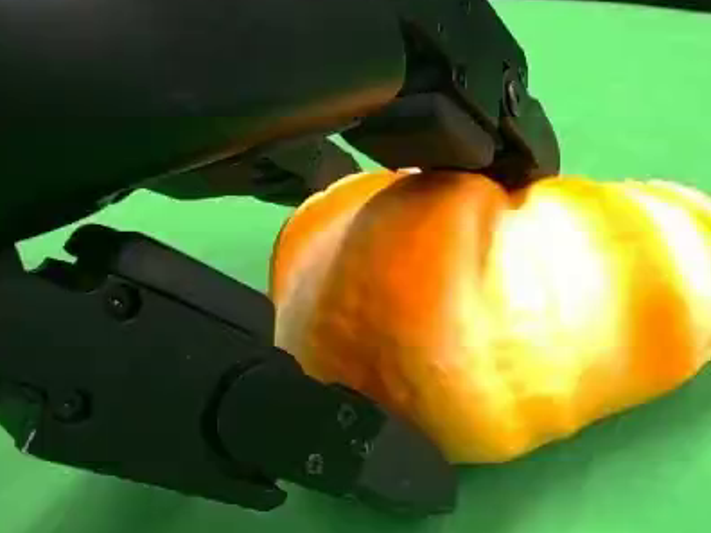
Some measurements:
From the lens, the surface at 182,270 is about 0.095 m away.
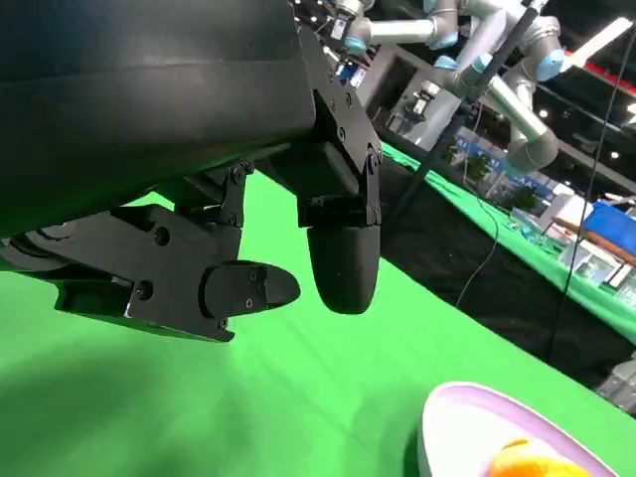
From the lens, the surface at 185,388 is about 0.179 m away.
